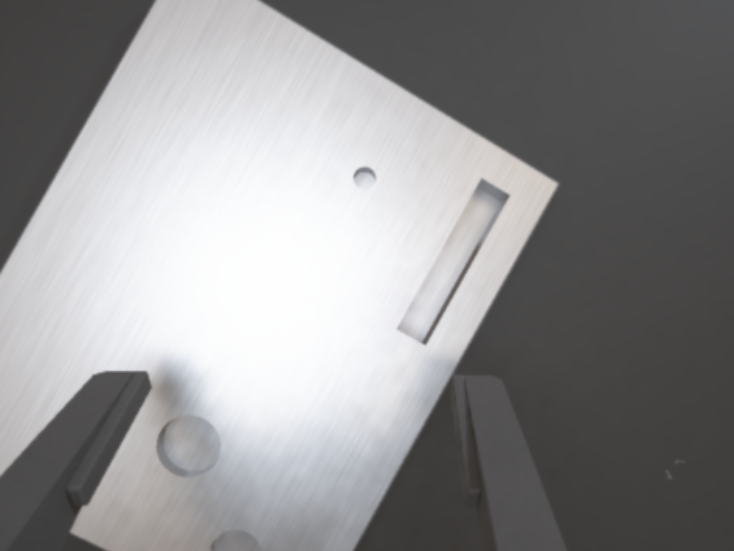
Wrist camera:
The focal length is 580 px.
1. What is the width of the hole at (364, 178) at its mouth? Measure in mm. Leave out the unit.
5
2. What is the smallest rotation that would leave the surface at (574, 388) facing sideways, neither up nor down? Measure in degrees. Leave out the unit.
90
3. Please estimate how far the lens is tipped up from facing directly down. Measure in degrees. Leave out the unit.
3
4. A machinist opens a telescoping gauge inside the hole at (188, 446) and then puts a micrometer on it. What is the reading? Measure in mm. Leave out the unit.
14
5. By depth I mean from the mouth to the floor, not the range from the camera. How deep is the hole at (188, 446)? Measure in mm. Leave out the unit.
5
